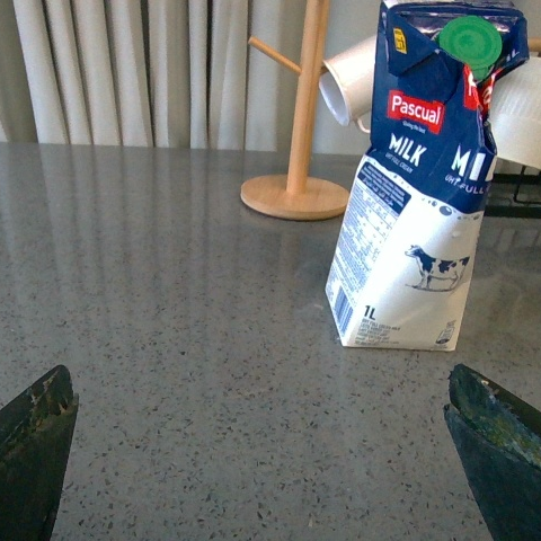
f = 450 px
Question: Does the extended centerline of the gripper come within 5 cm of the milk located at (416,192)? True or false?
Answer: False.

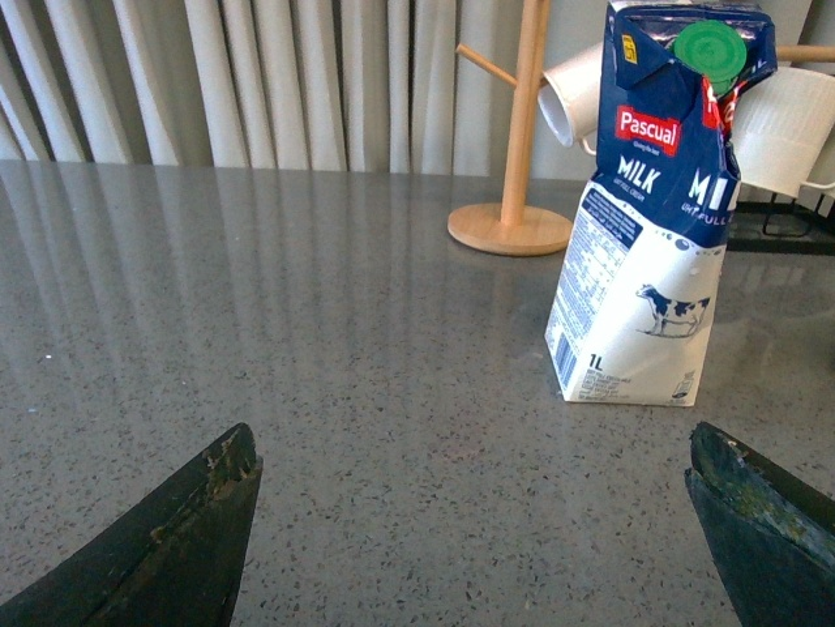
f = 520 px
Question: Does the extended centerline of the gripper come within 4 cm of the wooden mug tree located at (516,157)? True or false?
Answer: False.

